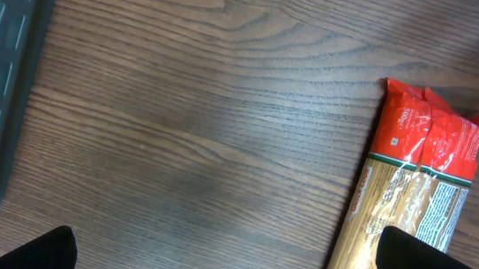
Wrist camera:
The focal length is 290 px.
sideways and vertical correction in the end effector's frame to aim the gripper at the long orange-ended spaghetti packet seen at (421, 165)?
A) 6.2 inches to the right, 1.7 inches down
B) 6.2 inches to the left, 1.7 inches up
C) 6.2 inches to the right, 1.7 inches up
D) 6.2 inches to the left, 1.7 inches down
A) 6.2 inches to the right, 1.7 inches down
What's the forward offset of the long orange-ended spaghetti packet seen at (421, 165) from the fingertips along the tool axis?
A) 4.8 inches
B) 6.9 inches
A) 4.8 inches
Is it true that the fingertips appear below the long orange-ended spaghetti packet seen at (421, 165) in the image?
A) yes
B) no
A) yes
